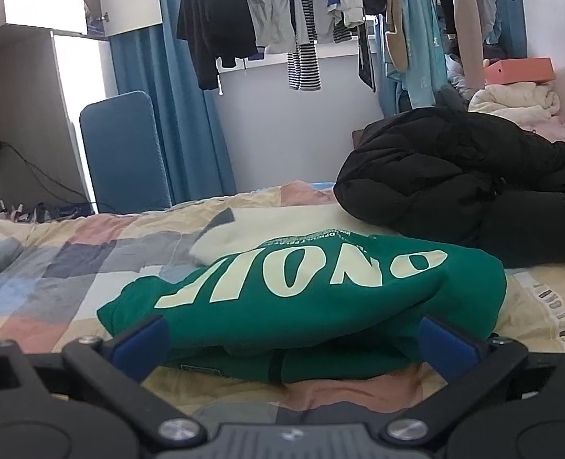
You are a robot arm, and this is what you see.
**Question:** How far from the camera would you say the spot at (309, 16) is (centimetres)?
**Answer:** Looks like 159.8 centimetres.

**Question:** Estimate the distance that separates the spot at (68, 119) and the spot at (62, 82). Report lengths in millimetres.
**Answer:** I'd say 170 millimetres.

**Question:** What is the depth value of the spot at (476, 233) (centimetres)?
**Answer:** I'd estimate 42.6 centimetres.

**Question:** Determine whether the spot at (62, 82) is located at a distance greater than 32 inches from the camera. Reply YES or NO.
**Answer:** YES

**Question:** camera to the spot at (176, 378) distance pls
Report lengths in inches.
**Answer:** I'd say 11.8 inches.

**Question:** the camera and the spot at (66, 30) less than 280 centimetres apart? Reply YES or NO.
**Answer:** YES

